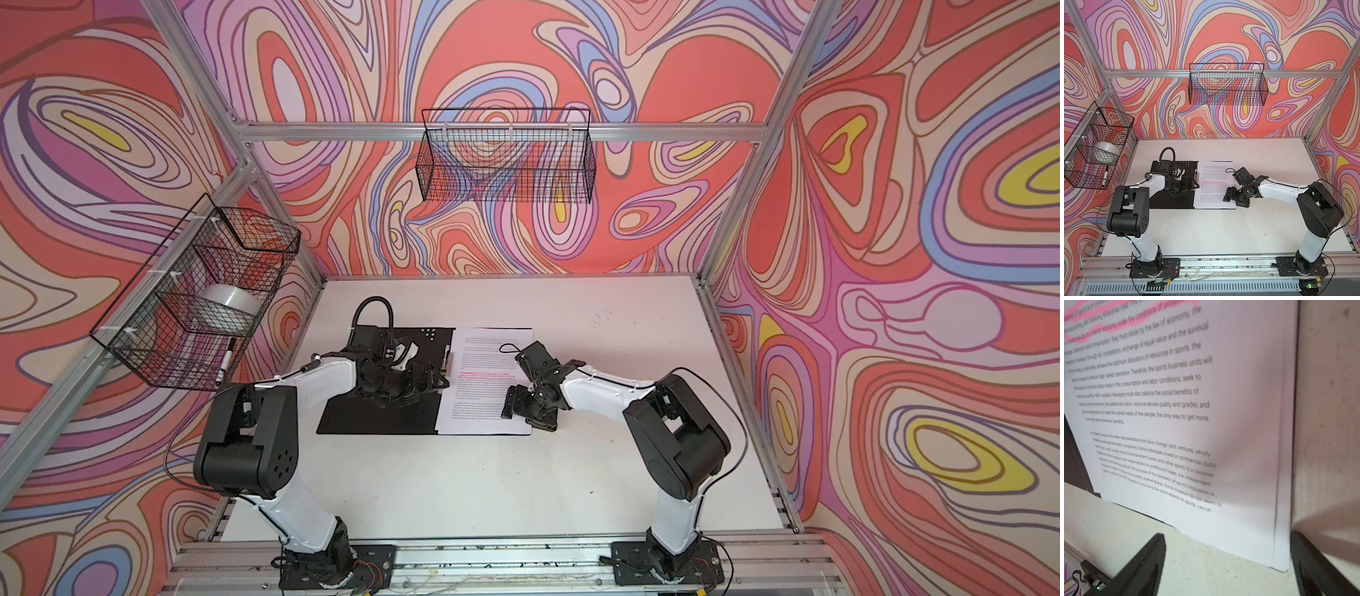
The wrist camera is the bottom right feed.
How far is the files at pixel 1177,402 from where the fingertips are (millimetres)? 82
